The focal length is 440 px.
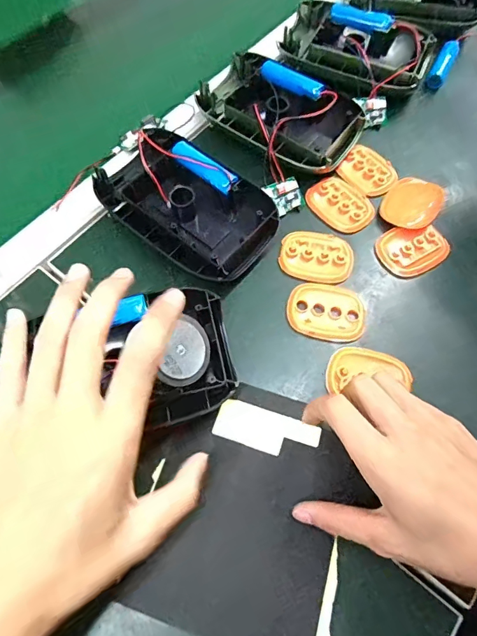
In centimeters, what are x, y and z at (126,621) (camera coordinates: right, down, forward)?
(-6.8, 18.2, 27.4)

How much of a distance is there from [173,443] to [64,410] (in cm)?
11.8

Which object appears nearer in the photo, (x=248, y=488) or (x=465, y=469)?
(x=465, y=469)

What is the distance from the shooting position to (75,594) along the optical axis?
19.7 centimetres

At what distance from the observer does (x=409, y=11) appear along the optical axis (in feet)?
1.600

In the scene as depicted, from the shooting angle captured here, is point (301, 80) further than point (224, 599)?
Yes

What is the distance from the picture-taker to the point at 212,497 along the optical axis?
0.998ft

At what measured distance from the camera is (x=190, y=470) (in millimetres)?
257

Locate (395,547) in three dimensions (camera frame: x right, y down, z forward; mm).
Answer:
(90, 130, 256)

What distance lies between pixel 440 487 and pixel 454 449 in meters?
0.024

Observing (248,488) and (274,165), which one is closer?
(248,488)

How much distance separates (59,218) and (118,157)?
0.088 metres

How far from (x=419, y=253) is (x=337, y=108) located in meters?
0.165

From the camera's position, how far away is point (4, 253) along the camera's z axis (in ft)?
1.241

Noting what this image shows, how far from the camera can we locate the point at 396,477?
0.244 meters

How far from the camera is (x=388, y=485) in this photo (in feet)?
0.804

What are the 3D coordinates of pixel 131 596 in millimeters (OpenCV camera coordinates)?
(-66, 171, 280)

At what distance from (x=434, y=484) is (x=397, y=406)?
5.0cm

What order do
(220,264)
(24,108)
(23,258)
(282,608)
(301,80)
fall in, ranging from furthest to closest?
(24,108) → (301,80) → (23,258) → (220,264) → (282,608)

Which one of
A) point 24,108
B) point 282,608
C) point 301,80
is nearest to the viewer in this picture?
point 282,608

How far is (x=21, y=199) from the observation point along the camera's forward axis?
2.943 ft

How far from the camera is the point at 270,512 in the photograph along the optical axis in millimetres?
299

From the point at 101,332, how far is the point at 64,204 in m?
0.233
